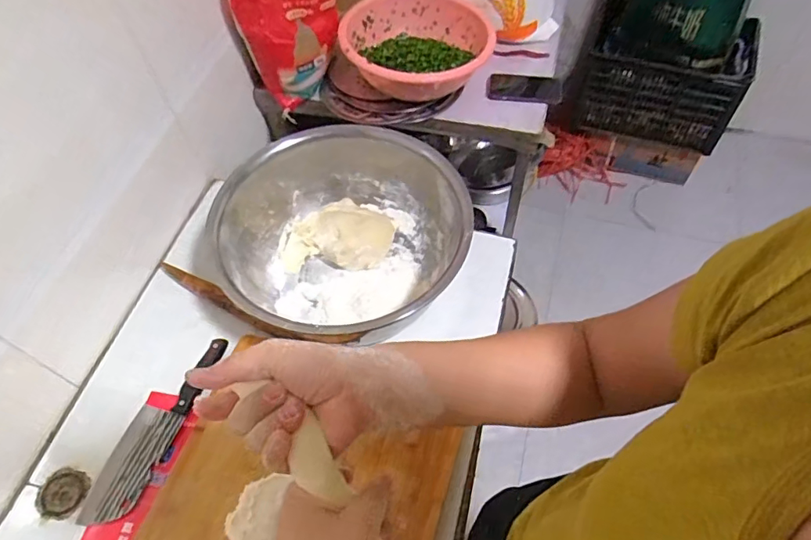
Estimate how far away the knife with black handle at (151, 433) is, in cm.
77.2
